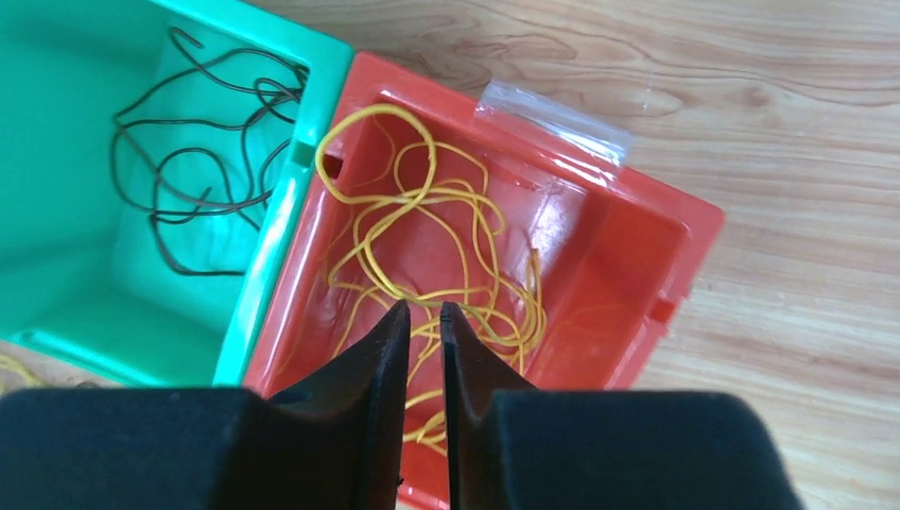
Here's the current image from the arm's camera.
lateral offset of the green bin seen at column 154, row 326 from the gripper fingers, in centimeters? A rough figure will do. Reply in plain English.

With respect to the gripper tips, the lateral displacement of the green bin seen at column 154, row 326 is 14 centimeters to the left.

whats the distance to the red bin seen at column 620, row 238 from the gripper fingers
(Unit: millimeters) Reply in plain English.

From the end effector fingertips to the red bin seen at column 620, row 238 it is 87 millimeters.

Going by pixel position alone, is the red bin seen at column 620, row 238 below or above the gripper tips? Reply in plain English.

In the frame, the red bin seen at column 620, row 238 is above the gripper tips.

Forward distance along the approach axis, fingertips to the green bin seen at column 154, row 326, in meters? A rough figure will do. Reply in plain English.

In the gripper's forward direction, the gap from the tips to the green bin seen at column 154, row 326 measures 0.04 meters.

